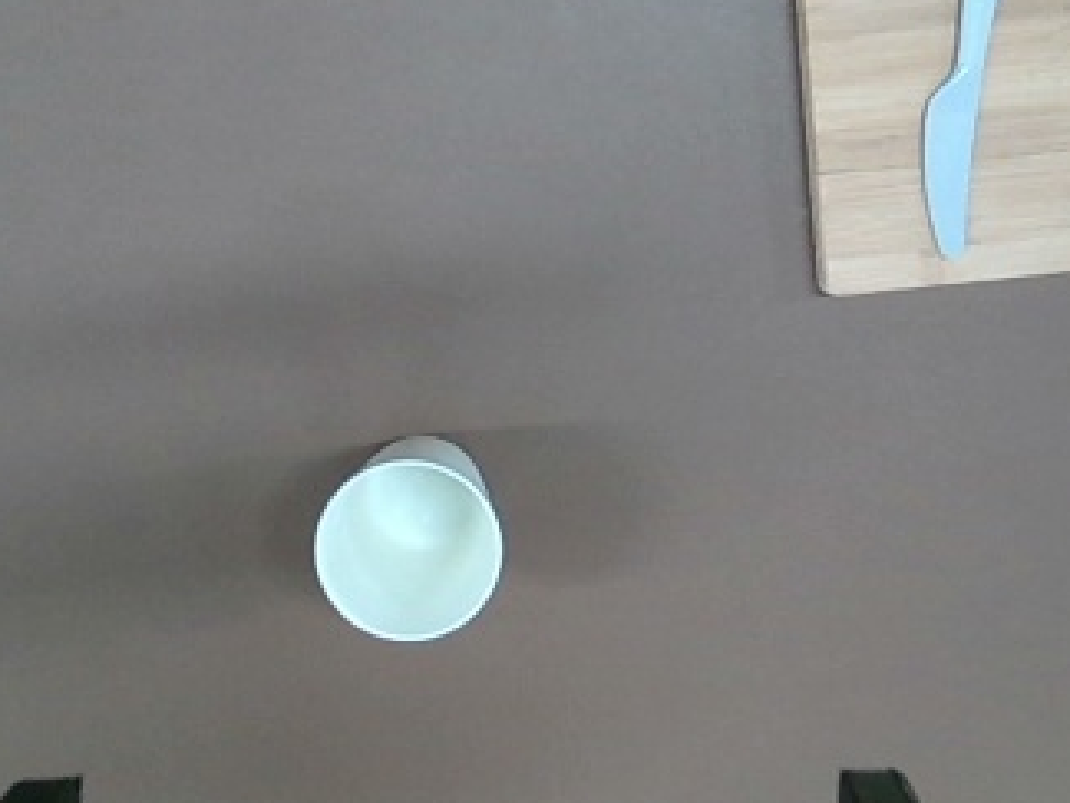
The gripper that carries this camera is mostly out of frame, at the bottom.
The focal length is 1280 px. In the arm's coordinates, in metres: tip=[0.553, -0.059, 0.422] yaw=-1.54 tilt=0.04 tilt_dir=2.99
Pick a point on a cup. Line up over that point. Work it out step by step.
Cup: at (411, 536)
Spot straight below the gripper: (520, 315)
Error right in the picture ≈ -0.050 m
Error up in the picture ≈ -0.100 m
Picture right, in the arm's axes = (cos(yaw), sin(yaw)) = (cos(-1.54), sin(-1.54)) = (0.031, -1.000)
Picture up, in the arm's axes = (-sin(yaw), cos(yaw)) = (1.000, 0.031)
Move = error right * picture right + error up * picture up = -0.050 * (0.031, -1.000) + (-0.100) * (1.000, 0.031) = (-0.102, 0.047) m
Goal = tip + move = (0.553, -0.059) + (-0.102, 0.047) = (0.451, -0.012) m
Length of the move = sqrt((-0.102)^2 + 0.047^2) = 0.112 m
Already lined up (within 0.02 m)? 0.112 >= 0.02, so no
